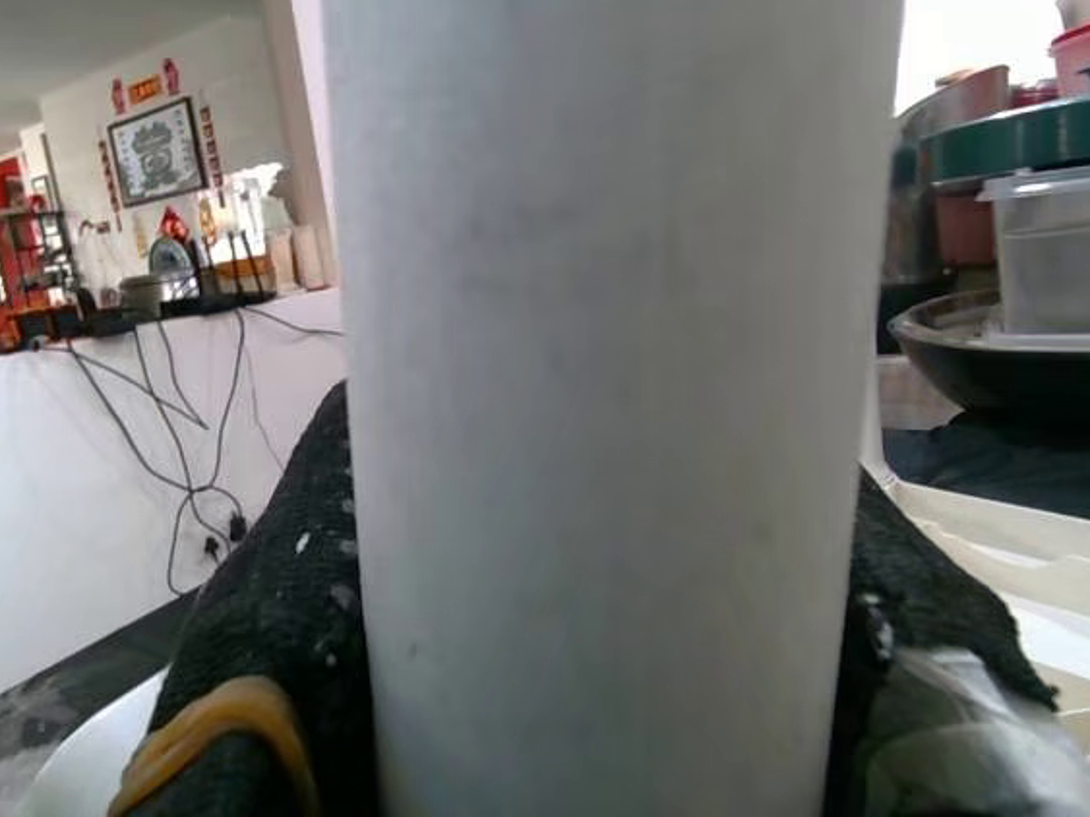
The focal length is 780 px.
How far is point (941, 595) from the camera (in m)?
0.066
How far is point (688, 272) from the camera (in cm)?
5.5
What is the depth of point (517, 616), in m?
0.055
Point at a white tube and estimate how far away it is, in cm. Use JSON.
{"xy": [587, 80], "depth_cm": 5.2}
